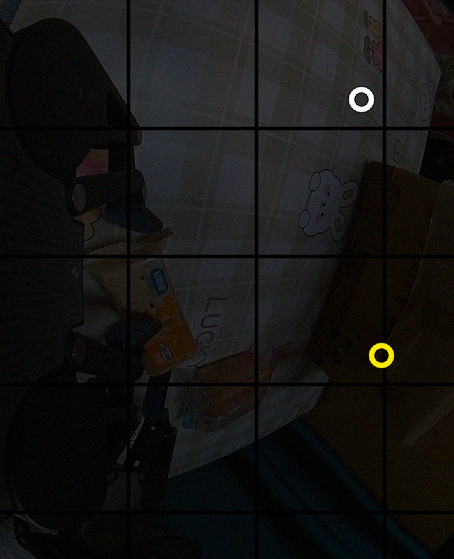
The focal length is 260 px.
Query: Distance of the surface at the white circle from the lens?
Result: Around 19.1 centimetres
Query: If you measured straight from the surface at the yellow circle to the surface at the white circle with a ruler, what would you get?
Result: Around 27.7 centimetres
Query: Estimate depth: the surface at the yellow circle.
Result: Around 24.6 centimetres
